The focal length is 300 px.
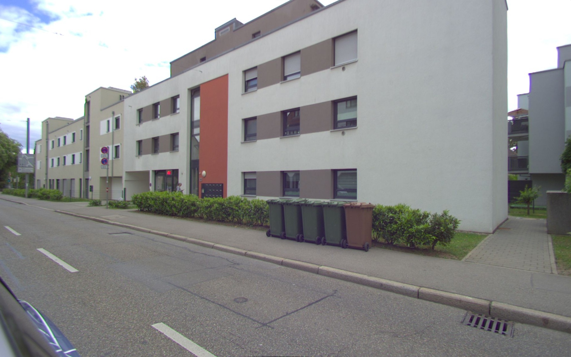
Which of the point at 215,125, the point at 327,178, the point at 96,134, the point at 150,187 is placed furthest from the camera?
the point at 96,134

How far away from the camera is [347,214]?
6.80 m

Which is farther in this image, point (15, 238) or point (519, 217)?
point (519, 217)

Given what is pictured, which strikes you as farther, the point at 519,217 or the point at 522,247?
the point at 519,217

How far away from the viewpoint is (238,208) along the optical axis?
10672mm

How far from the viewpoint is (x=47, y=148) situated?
1991 inches

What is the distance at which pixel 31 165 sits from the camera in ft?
112

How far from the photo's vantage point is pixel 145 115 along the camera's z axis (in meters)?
25.7

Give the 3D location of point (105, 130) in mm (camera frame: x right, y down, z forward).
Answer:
(-19169, -4954, 32363)

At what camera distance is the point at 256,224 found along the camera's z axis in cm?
1080

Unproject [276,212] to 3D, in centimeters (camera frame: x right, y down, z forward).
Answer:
(-13, 94, 820)

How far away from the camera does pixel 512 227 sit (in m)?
11.0

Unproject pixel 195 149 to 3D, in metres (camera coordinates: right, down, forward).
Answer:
(-6.30, -1.98, 21.83)

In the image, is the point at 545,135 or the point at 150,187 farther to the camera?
the point at 150,187

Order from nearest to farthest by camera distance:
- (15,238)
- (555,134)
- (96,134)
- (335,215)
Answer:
(335,215) < (15,238) < (555,134) < (96,134)

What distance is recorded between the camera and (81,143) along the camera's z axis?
1481 inches

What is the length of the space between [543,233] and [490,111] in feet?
13.7

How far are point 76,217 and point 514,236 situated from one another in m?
18.9

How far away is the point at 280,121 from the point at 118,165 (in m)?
21.7

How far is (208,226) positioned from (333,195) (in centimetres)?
566

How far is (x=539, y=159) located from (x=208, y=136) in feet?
75.7

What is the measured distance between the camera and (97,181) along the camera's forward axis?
3349 cm

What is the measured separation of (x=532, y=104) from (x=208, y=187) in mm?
23530
